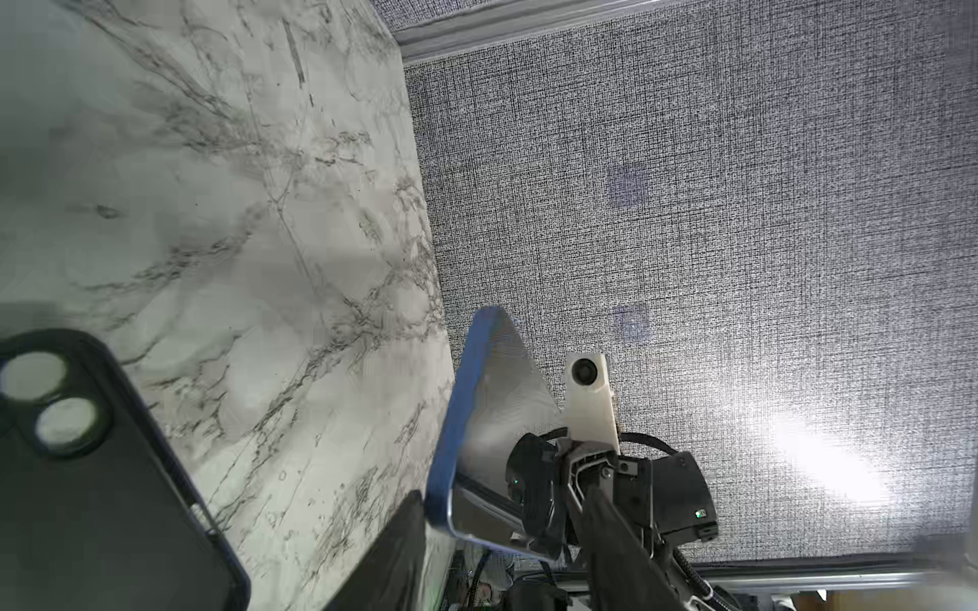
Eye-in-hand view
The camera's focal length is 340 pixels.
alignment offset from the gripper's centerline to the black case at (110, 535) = left 149 millimeters / down 42 millimeters
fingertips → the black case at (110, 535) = 157 millimeters
